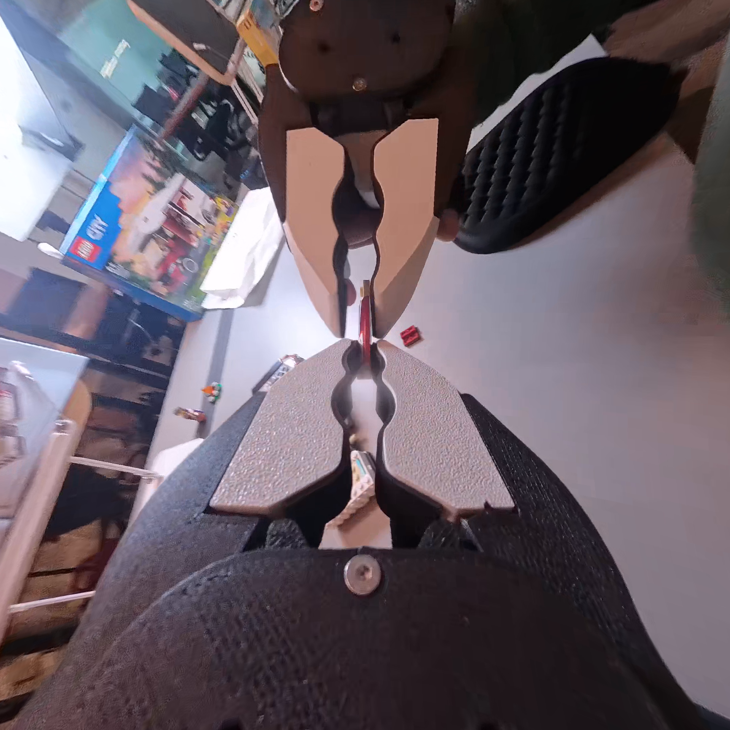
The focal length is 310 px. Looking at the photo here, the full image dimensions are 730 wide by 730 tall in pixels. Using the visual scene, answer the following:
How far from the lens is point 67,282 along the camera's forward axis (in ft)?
6.727

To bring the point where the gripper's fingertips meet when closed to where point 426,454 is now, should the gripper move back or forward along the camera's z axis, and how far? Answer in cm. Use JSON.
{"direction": "back", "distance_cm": 6.9}

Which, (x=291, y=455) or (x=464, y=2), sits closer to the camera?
(x=291, y=455)

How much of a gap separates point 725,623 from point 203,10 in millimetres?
1429

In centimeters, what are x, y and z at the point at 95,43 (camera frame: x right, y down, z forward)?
(-330.7, -395.2, 376.0)

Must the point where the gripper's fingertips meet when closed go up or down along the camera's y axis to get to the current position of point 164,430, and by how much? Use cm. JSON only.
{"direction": "down", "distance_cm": 12.7}

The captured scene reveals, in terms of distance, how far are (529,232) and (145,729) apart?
1.043 ft

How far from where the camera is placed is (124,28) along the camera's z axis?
3802 mm

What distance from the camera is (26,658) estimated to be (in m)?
1.828

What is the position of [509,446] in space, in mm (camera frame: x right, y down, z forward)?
(37, 21, 78)

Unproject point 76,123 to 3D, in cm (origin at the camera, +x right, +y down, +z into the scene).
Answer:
(-376.1, -314.6, 399.4)

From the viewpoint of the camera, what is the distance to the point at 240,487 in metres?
0.067

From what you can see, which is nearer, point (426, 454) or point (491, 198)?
point (426, 454)

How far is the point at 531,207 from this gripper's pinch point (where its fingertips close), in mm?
209

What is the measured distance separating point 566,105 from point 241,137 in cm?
417.9

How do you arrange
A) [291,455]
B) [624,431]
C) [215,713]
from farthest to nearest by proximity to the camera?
[624,431]
[291,455]
[215,713]

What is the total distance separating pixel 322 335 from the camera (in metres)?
0.382

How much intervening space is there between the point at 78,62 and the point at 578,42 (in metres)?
6.229

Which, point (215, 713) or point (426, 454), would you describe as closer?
point (215, 713)

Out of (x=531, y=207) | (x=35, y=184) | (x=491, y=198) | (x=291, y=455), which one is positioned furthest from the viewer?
(x=35, y=184)

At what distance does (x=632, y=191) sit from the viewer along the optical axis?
22.5cm

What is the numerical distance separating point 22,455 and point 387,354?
42.2 centimetres

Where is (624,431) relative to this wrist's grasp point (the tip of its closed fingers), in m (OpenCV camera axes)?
(0.153, 0.048, 0.036)

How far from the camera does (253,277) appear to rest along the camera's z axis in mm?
518

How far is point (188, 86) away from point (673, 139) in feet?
12.961

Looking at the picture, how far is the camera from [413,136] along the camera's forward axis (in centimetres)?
12.8

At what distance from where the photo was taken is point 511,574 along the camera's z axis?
0.050m
